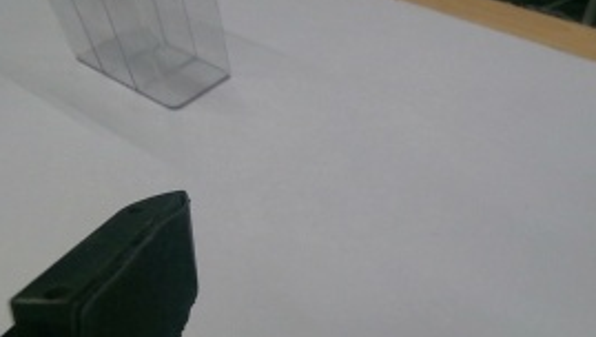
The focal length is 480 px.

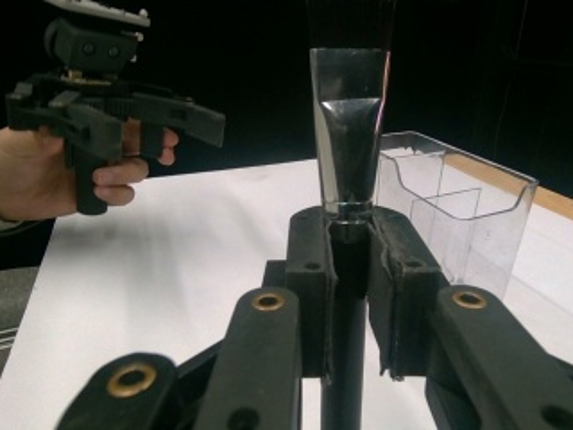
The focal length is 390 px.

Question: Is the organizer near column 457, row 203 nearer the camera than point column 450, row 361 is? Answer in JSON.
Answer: {"result": false}

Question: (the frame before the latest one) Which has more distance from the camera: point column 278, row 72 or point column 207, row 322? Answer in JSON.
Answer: {"result": "point column 278, row 72"}

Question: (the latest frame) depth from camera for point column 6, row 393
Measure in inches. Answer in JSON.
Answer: {"result_in": 8.7}

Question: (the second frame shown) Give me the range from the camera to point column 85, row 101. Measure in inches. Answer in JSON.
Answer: {"result_in": 10.5}

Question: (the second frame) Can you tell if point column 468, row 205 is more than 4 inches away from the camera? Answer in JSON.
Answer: {"result": true}

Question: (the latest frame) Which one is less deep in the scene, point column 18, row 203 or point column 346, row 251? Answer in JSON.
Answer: {"result": "point column 346, row 251"}

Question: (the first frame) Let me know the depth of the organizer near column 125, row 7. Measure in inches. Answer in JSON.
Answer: {"result_in": 12.2}

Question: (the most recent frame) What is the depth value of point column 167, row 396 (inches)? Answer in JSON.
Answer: {"result_in": 2.0}

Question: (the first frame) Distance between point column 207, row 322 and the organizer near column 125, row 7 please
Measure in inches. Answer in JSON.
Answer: {"result_in": 7.8}

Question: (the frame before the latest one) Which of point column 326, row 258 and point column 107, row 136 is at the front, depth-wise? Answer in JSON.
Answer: {"result": "point column 326, row 258"}

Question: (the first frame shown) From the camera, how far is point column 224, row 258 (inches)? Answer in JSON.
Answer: {"result_in": 10.2}

